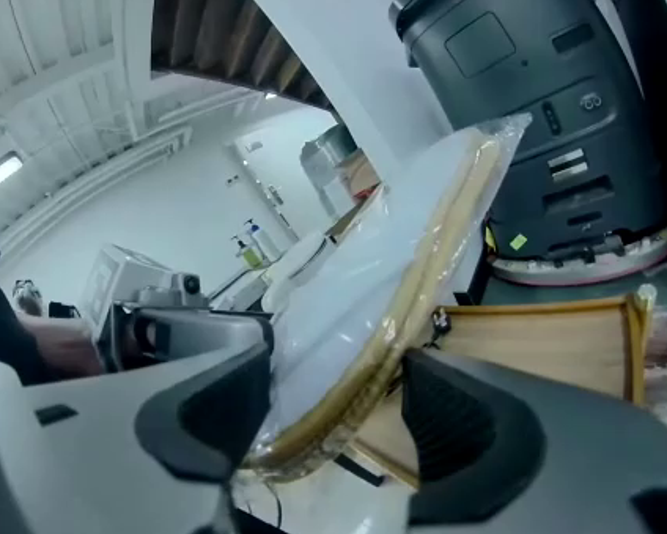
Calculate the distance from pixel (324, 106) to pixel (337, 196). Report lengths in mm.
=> 1731 mm
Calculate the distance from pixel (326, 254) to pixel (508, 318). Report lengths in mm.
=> 318 mm
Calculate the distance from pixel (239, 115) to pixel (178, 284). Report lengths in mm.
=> 3958 mm
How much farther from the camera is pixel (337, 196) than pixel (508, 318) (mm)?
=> 1189 mm
